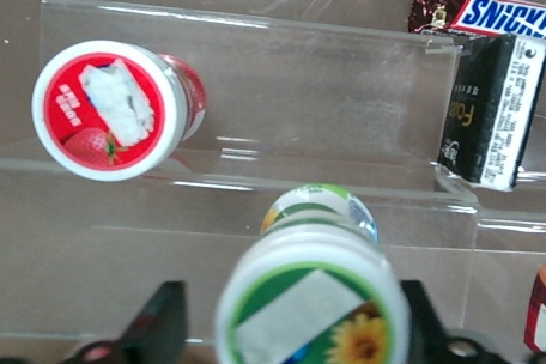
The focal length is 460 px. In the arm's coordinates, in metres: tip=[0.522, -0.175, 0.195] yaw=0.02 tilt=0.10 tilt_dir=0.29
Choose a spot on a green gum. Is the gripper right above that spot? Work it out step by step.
Green gum: pixel (311, 322)
Going straight down, the gripper lands at: (293, 295)
Offset right in the picture ~ 0.005 m
Offset up in the picture ~ 0.005 m (measured parallel to the ground, though from here the point appears below the landing spot)
Picture right, in the arm's axes = (cos(yaw), sin(yaw)) = (cos(0.02), sin(0.02)) = (1.000, 0.020)
Picture up, in the arm's axes = (-sin(yaw), cos(yaw)) = (-0.020, 1.000)
Move = offset right * picture right + offset up * picture up = 0.005 * (1.000, 0.020) + 0.005 * (-0.020, 1.000) = (0.005, 0.005) m
Target = tip + move = (0.522, -0.175) + (0.005, 0.005) = (0.527, -0.170) m
Distance to move = sqrt(0.005**2 + 0.005**2) = 0.007 m
Lined up (within 0.02 m)? 0.007 < 0.02, so yes
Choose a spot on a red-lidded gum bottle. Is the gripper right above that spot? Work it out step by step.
Red-lidded gum bottle: pixel (110, 109)
Going straight down, the gripper lands at: (293, 295)
Offset right in the picture ~ -0.067 m
Offset up in the picture ~ 0.063 m
Picture right, in the arm's axes = (cos(yaw), sin(yaw)) = (cos(0.02), sin(0.02)) = (1.000, 0.020)
Picture up, in the arm's axes = (-sin(yaw), cos(yaw)) = (-0.020, 1.000)
Move = offset right * picture right + offset up * picture up = -0.067 * (1.000, 0.020) + 0.063 * (-0.020, 1.000) = (-0.068, 0.062) m
Target = tip + move = (0.522, -0.175) + (-0.068, 0.062) = (0.454, -0.113) m
Distance to move = sqrt((-0.068)**2 + 0.062**2) = 0.092 m
Lined up (within 0.02 m)? 0.092 >= 0.02, so no
